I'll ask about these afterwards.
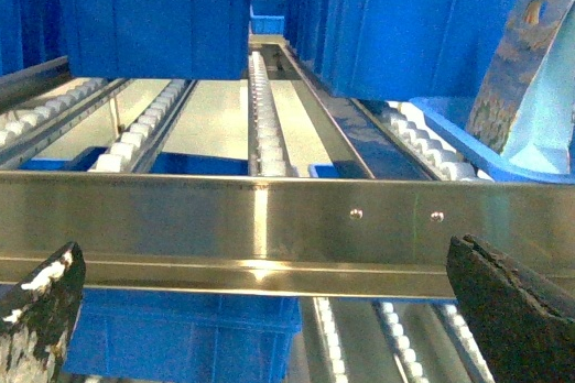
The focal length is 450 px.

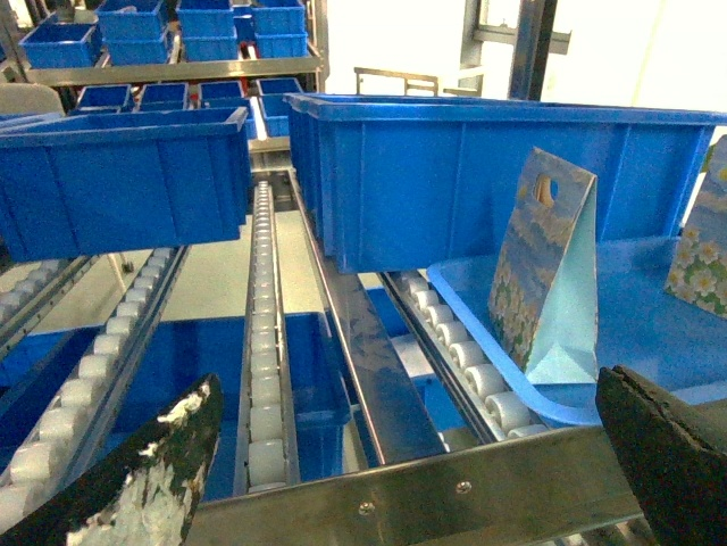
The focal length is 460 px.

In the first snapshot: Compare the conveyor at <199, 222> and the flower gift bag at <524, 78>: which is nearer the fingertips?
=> the conveyor
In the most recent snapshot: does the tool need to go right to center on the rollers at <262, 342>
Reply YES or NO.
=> NO
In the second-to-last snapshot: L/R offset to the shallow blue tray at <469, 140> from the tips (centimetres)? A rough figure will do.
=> right by 20 cm
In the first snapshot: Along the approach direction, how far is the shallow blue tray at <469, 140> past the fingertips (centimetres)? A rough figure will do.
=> ~26 cm
